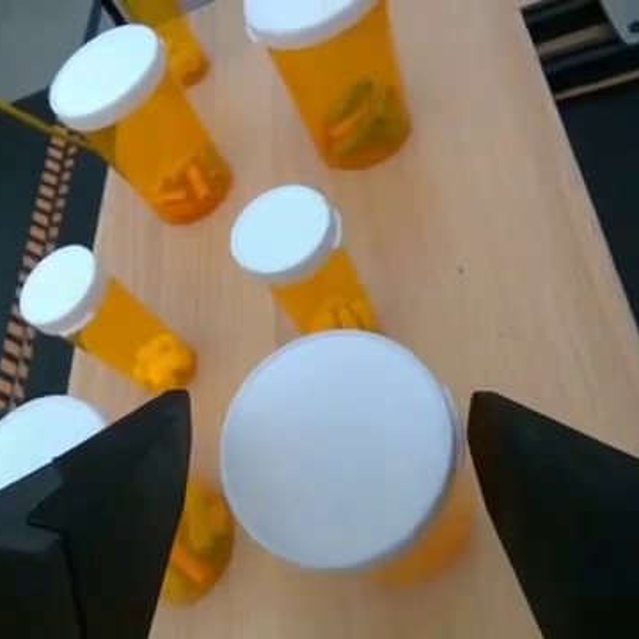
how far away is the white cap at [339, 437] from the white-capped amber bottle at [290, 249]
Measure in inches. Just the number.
2.0

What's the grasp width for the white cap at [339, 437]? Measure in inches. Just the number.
1.7

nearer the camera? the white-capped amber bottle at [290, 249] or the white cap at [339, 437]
white cap

